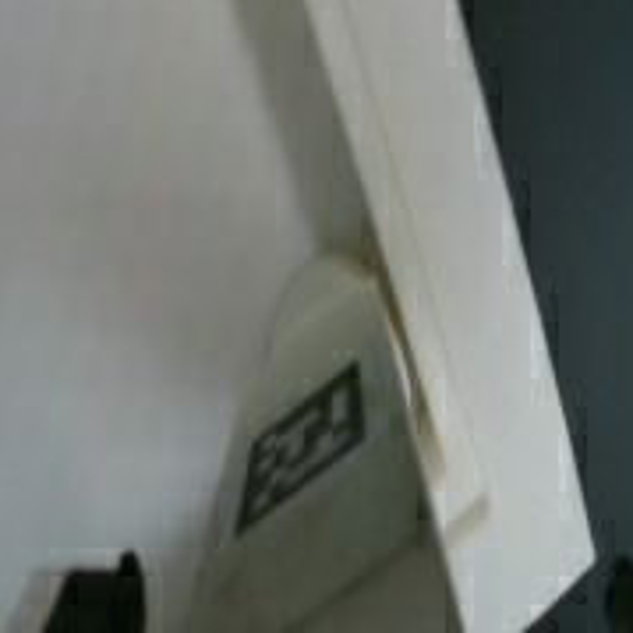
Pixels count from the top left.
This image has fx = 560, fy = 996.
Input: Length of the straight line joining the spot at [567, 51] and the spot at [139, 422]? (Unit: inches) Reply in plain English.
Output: approx 5.0 inches
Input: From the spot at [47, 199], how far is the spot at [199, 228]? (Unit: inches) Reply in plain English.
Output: Around 1.5 inches.
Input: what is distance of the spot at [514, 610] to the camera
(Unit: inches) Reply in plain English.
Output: I'd estimate 5.3 inches.
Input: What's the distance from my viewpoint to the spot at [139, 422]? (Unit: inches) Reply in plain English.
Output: Somewhere near 6.0 inches.
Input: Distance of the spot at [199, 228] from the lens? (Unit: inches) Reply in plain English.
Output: 5.8 inches, roughly.
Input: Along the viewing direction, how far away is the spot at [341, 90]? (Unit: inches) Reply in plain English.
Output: I'd say 4.6 inches.
